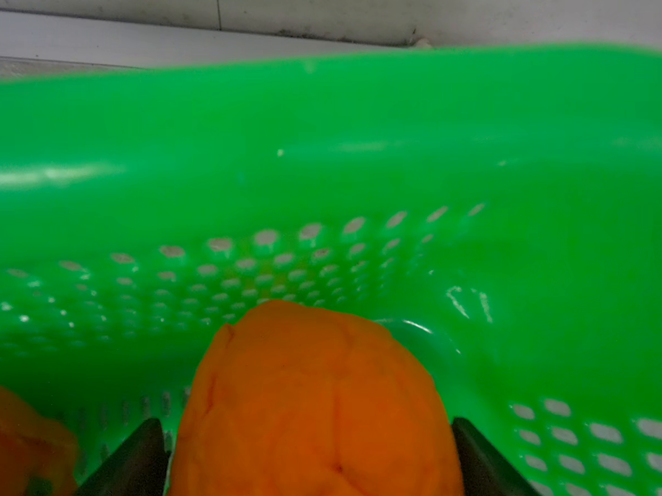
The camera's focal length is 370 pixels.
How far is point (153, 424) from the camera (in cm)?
9.1
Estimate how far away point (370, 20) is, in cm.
16.8
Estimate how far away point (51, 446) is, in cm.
10.1
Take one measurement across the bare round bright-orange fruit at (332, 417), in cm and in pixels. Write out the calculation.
Physical size ≈ 5.4 cm
Edge pixels: (183, 417), (447, 417)
Size in the image = 447 − 183 = 264 px
